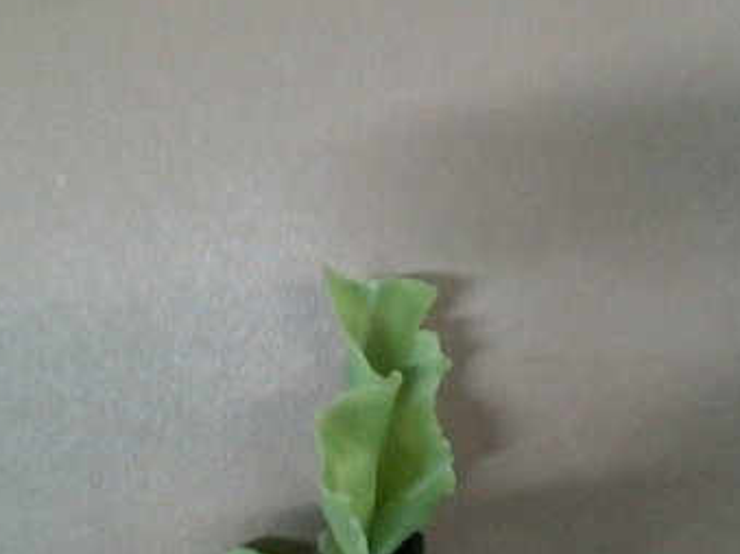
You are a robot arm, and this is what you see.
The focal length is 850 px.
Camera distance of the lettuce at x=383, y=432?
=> 14.9 cm, roughly.
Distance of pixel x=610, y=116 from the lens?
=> Close to 15.4 cm.
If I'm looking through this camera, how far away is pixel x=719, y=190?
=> It's about 15.1 cm away.
